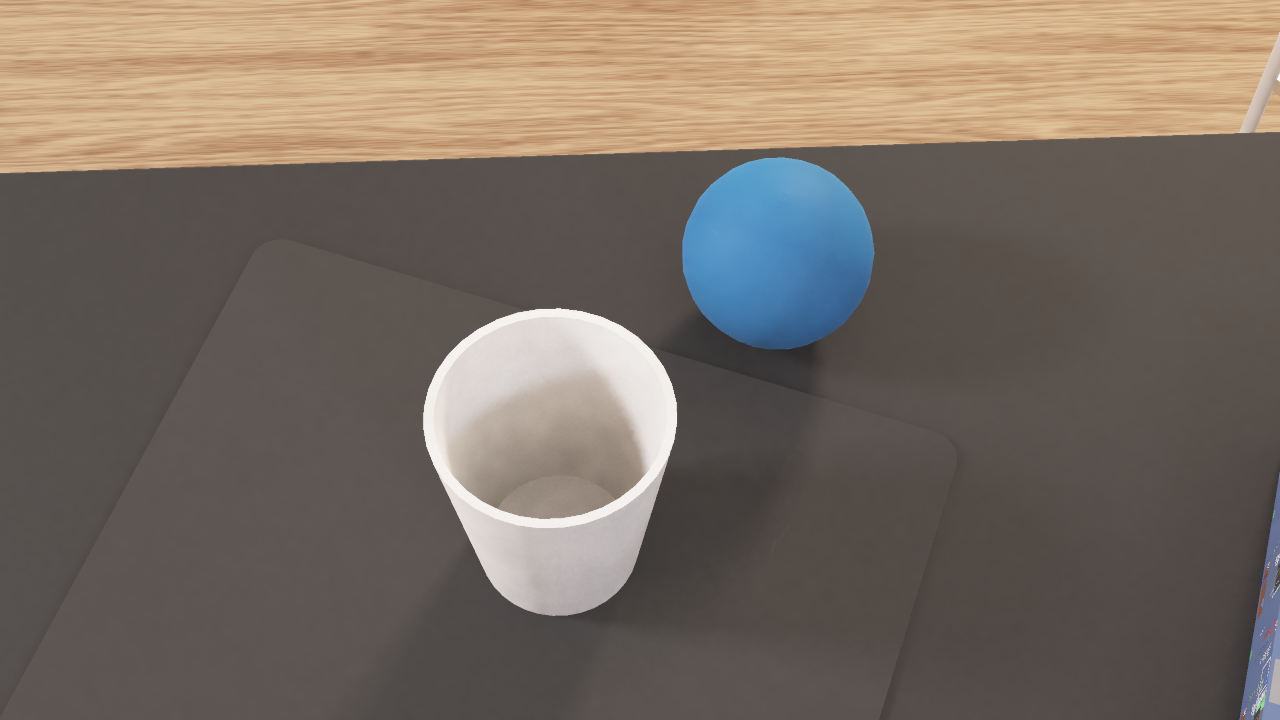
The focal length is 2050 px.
The distance from the ball at (x=777, y=253) to the cup at (x=552, y=452) is 10 cm.
As far as I can tell, the cup is 69 cm from the camera.
From where the picture was taken, the ball is about 68 cm away.
The ball measures 7 cm across.
